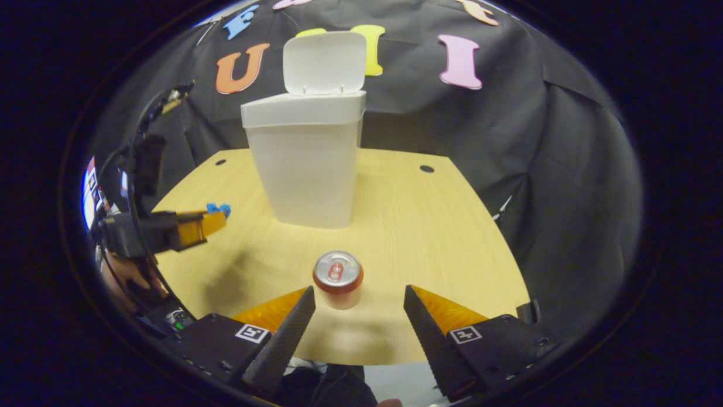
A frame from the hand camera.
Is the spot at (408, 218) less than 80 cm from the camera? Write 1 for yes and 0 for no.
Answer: 1
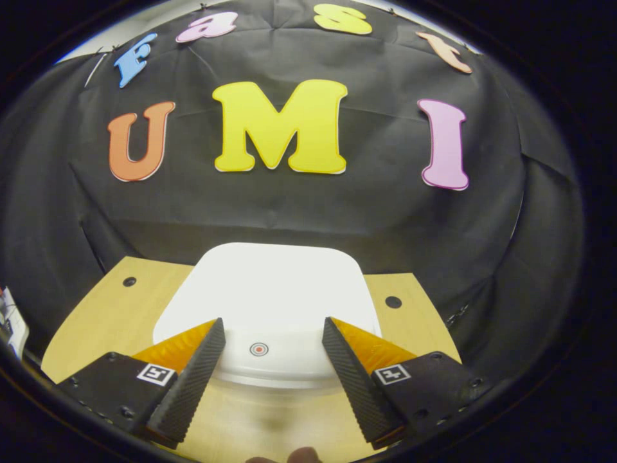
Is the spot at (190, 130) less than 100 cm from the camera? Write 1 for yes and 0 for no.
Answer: 1
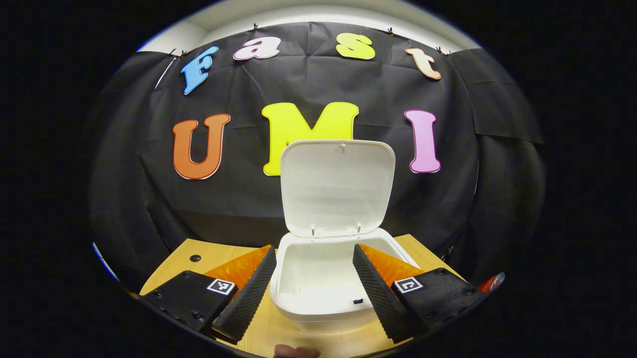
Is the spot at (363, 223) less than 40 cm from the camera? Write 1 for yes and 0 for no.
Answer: 1
